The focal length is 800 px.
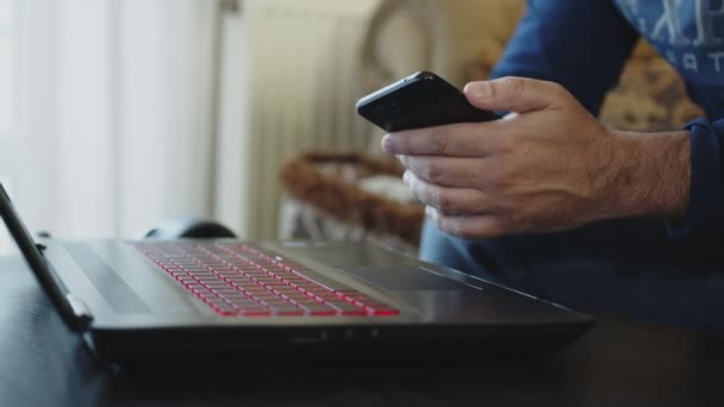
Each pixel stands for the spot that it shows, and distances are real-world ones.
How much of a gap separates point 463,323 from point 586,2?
625 millimetres

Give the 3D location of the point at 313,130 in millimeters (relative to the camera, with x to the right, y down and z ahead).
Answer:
(-141, -215, 2354)

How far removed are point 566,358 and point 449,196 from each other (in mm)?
161

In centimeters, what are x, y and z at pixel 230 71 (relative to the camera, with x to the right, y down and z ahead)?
(-36, -36, 220)

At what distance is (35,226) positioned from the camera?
1.91 metres

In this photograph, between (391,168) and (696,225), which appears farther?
(391,168)

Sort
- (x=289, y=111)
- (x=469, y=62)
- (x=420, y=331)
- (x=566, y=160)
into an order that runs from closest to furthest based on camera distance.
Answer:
1. (x=420, y=331)
2. (x=566, y=160)
3. (x=469, y=62)
4. (x=289, y=111)

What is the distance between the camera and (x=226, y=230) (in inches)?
28.4

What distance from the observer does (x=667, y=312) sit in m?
0.60

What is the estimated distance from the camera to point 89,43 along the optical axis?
193cm

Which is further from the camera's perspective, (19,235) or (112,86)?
(112,86)

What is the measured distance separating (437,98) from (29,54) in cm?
161

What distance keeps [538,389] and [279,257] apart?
0.24m

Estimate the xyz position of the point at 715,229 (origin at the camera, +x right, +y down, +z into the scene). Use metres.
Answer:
(0.24, 0.02, 0.55)

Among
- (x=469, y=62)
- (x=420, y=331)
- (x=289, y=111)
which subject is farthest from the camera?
(x=289, y=111)

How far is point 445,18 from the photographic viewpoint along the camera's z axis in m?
1.96

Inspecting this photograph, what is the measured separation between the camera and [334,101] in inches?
92.5

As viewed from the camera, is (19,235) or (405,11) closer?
(19,235)

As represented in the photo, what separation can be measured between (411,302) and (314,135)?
196cm

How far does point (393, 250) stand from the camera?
2.12ft

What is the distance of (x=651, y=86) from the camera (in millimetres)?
1574

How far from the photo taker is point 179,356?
35 cm

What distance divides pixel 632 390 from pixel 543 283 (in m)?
0.27
